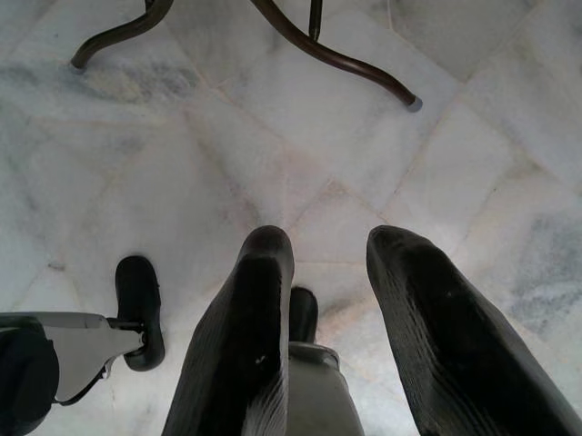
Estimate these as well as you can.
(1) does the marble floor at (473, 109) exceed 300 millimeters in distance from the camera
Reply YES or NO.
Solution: YES
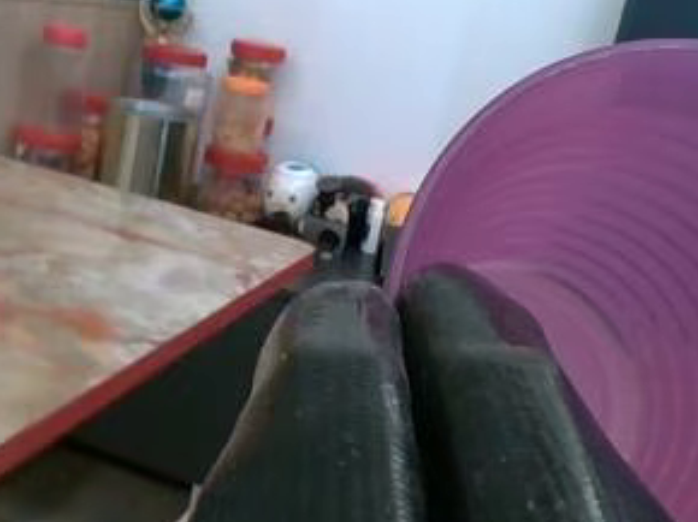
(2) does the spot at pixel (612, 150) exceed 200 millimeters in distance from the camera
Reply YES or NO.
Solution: NO
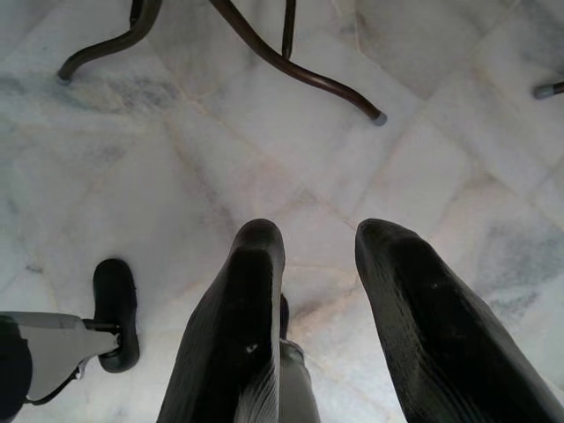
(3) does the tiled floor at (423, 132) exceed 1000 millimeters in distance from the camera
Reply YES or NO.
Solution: NO
